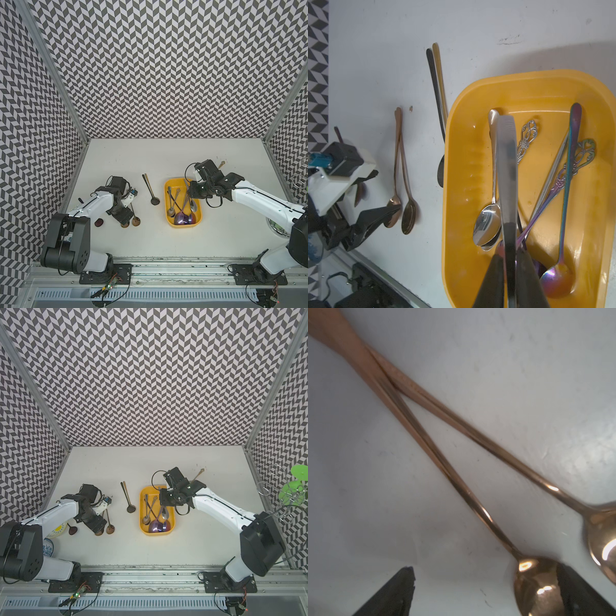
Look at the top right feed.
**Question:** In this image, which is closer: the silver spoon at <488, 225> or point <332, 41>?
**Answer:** silver spoon at <488, 225>

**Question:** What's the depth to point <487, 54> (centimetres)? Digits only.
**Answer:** 23.8

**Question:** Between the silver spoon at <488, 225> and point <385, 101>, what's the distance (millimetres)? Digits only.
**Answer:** 302

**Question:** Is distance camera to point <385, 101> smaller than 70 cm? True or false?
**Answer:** True

